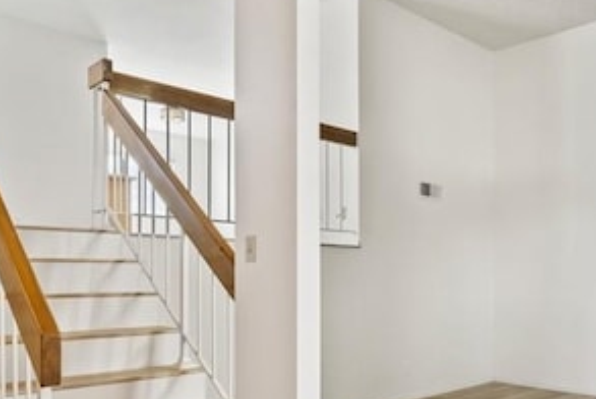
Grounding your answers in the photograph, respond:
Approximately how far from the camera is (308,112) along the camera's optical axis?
2.24 metres

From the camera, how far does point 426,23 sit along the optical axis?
5247 millimetres

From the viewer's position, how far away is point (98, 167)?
429 centimetres

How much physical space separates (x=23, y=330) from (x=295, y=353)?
83 cm

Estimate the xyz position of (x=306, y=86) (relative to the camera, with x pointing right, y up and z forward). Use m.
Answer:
(0.05, 0.40, 2.24)

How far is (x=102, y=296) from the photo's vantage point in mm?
3172

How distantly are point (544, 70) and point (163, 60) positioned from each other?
11.6ft

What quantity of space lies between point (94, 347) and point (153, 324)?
0.42 m

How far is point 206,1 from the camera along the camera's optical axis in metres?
4.73

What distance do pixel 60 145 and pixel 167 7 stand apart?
5.28ft

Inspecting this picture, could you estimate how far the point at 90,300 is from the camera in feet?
10.3

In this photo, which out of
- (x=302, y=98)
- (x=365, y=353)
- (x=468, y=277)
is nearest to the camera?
(x=302, y=98)

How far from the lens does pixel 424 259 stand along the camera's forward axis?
4.98 metres

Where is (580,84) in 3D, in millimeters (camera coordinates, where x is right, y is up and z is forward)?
(2461, 999, 4965)

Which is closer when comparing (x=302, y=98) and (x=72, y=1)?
(x=302, y=98)

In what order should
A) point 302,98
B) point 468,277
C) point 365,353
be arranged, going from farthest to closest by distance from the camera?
1. point 468,277
2. point 365,353
3. point 302,98

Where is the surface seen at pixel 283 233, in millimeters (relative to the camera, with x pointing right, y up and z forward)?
(-39, -129, 2195)

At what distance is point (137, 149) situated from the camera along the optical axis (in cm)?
326

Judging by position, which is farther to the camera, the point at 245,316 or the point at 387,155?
the point at 387,155

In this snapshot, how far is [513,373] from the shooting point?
5.19m

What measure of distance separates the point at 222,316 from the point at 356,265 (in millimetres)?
1569

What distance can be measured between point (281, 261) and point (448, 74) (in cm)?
376
